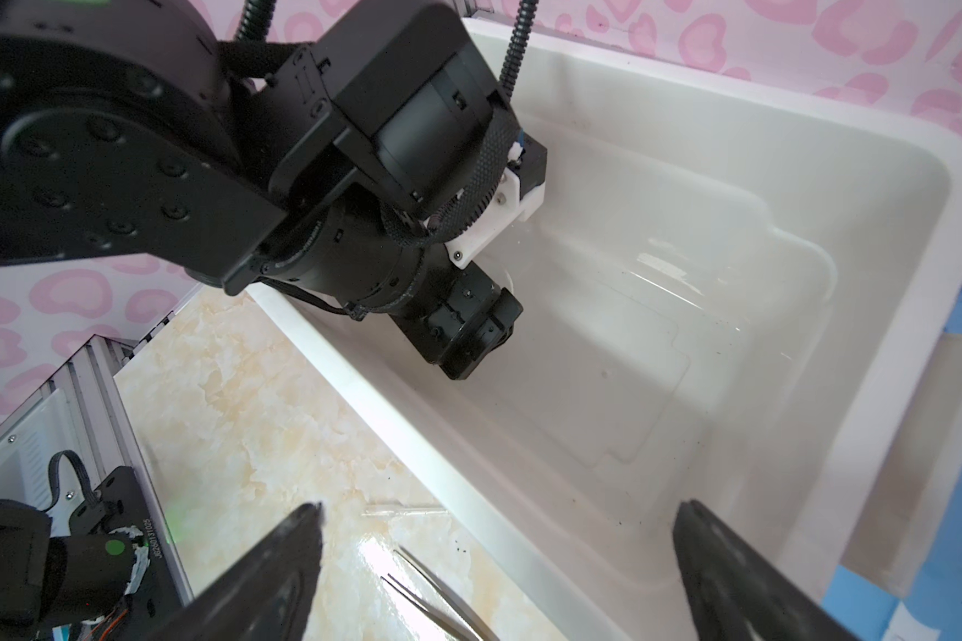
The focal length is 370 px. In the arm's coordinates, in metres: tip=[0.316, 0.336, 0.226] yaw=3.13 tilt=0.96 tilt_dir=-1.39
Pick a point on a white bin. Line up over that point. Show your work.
White bin: pixel (736, 266)
Spot straight below the gripper: (528, 519)
Error right in the picture ≈ 0.135 m
Error up in the picture ≈ 0.145 m
Picture right, in the arm's axes = (cos(yaw), sin(yaw)) = (cos(3.13), sin(3.13)) = (-1.000, 0.012)
Picture up, in the arm's axes = (-sin(yaw), cos(yaw)) = (-0.012, -1.000)
Move = error right × picture right + error up × picture up = 0.135 × (-1.000, 0.012) + 0.145 × (-0.012, -1.000) = (-0.137, -0.143) m
New position = tip + move = (0.316, 0.336) + (-0.137, -0.143) = (0.179, 0.193) m
Length of the move = √((-0.137)² + (-0.143)²) = 0.198 m
Lined up already (within 0.02 m)? 0.198 ≥ 0.02, so no
